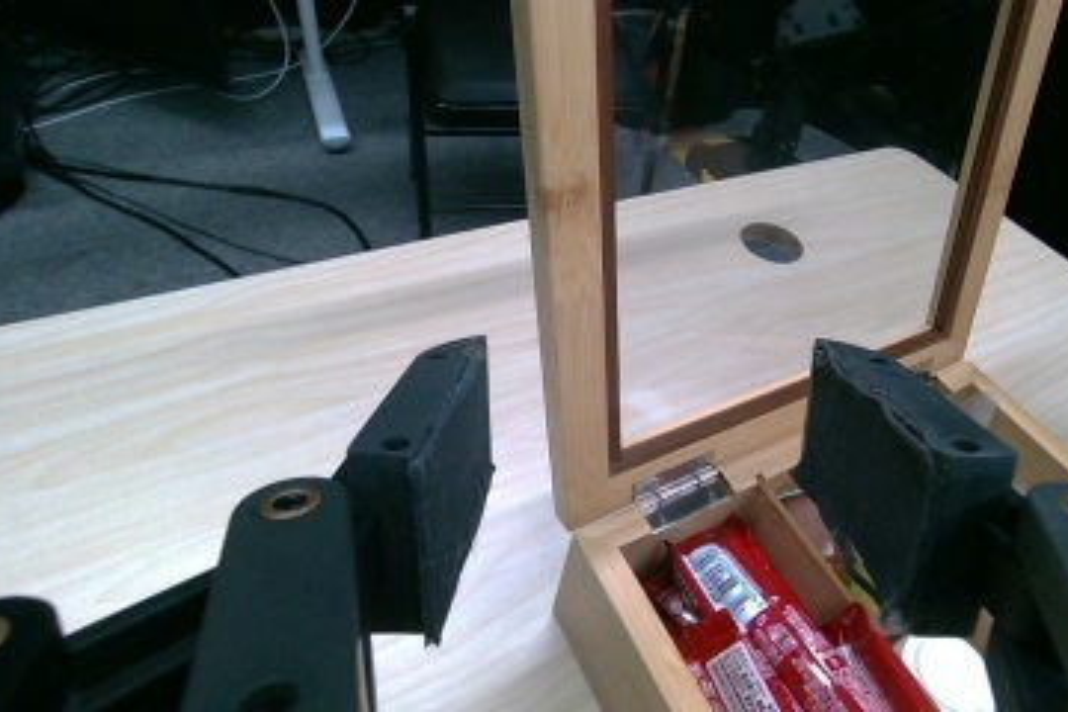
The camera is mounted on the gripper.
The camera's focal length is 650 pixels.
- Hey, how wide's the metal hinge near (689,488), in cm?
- 1.8 cm
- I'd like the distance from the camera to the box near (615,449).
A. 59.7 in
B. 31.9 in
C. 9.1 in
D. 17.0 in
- C
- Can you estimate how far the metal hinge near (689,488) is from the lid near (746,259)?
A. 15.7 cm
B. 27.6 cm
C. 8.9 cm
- C
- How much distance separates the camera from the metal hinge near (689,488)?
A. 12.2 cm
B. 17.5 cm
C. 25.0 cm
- C
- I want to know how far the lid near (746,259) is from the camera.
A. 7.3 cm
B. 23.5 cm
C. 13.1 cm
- B
